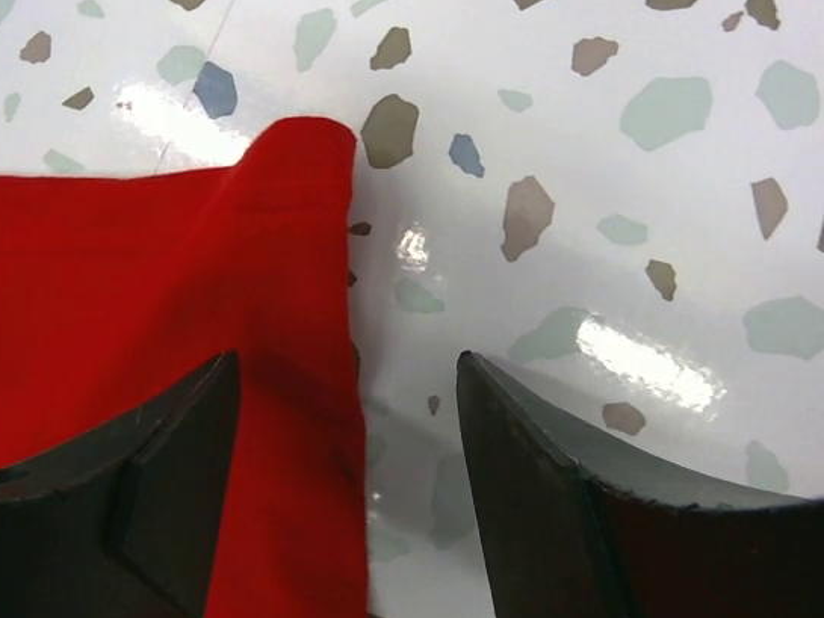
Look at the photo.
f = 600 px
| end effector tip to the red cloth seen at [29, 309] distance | 0.099 meters |
